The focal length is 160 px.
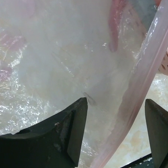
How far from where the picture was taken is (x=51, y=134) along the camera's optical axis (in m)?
0.07

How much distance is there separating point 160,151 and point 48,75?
0.15 meters

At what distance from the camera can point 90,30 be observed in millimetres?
194

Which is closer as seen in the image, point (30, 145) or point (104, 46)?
point (30, 145)

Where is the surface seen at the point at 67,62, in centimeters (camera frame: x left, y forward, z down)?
(1.9, 20.0, -2.6)

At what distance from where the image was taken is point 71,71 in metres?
0.20

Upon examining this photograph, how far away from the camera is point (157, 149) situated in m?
0.09

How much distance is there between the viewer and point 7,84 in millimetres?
206

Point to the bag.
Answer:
[30,60]

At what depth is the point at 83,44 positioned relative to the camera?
19.7 cm

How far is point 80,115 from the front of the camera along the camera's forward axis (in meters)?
0.12

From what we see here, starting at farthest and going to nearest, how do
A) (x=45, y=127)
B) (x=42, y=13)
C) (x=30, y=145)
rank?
(x=42, y=13)
(x=45, y=127)
(x=30, y=145)

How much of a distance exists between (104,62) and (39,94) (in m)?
0.09

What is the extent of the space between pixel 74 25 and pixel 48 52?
0.04m

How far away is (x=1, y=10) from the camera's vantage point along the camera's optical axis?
0.20 metres

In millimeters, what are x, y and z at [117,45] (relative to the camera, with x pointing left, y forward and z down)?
(-42, 195, -48)

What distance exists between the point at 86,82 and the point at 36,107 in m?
0.07

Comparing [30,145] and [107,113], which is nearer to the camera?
[30,145]
